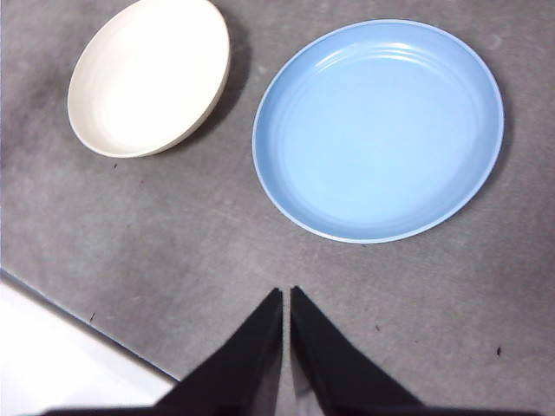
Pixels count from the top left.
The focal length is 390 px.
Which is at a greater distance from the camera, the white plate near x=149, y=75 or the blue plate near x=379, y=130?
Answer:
Looks like the white plate.
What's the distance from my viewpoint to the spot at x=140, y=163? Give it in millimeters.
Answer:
That's 416 millimeters.
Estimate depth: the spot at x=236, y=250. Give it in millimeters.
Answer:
Roughly 352 millimeters.
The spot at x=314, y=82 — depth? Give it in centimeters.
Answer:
The spot at x=314, y=82 sits about 37.1 centimeters away.
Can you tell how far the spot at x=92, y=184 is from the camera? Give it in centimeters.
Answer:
I'd say 42.7 centimeters.
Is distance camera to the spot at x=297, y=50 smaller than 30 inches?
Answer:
yes
